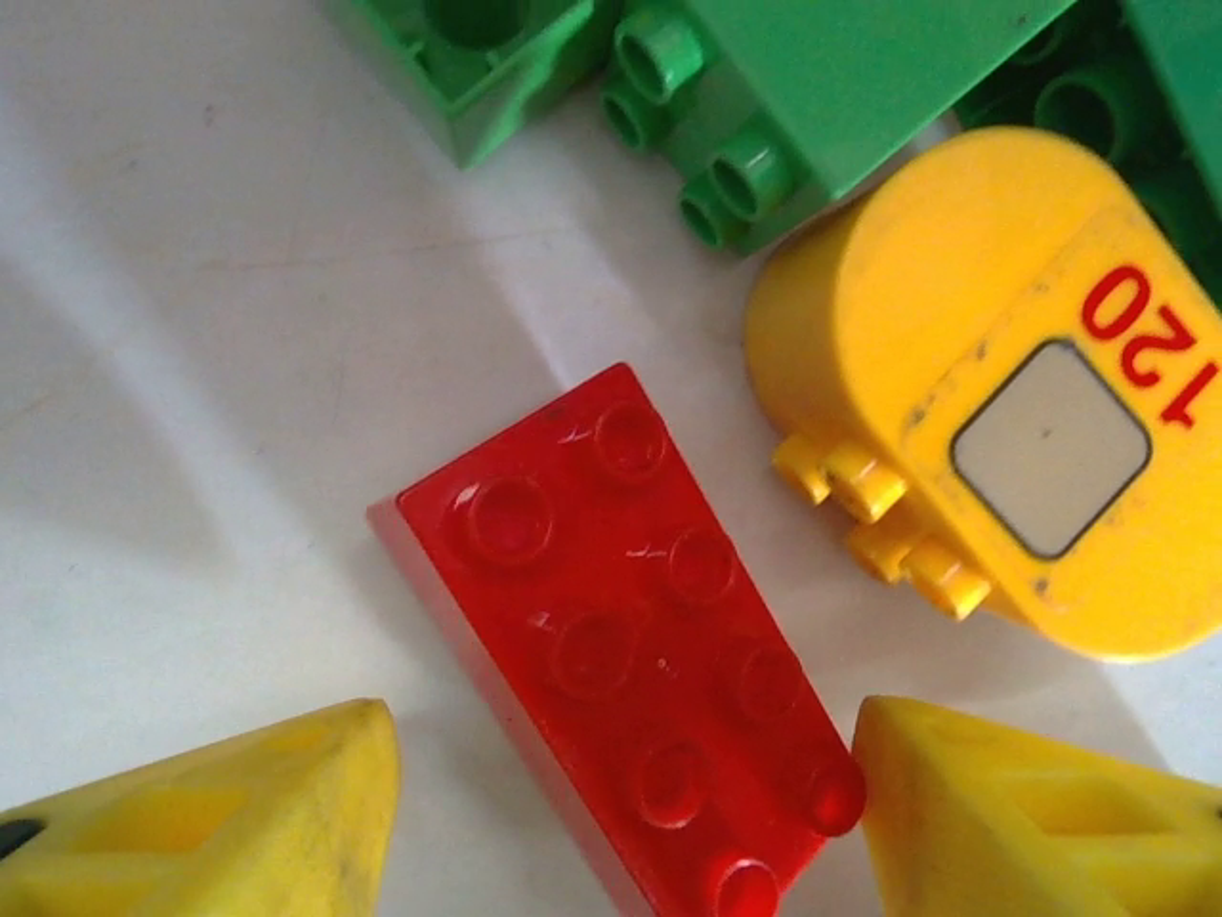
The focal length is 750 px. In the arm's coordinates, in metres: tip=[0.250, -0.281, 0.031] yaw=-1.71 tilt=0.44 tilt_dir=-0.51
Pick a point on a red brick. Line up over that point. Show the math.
Red brick: at (631, 631)
Spot straight below the gripper: (624, 736)
Error right in the picture ≈ 0.000 m
Error up in the picture ≈ 0.015 m
Picture right, in the arm's axes = (cos(yaw), sin(yaw)) = (cos(-1.71), sin(-1.71)) = (-0.139, -0.990)
Picture up, in the arm's axes = (-sin(yaw), cos(yaw)) = (0.990, -0.139)
Move = error right × picture right + error up × picture up = 0.000 × (-0.139, -0.990) + 0.015 × (0.990, -0.139) = (0.015, -0.002) m
New position = tip + move = (0.250, -0.281) + (0.015, -0.002) = (0.265, -0.283) m
Distance to move = √(0.015² + (-0.002)²) = 0.015 m
Already lined up (within 0.02 m)? 0.015 < 0.02, so yes
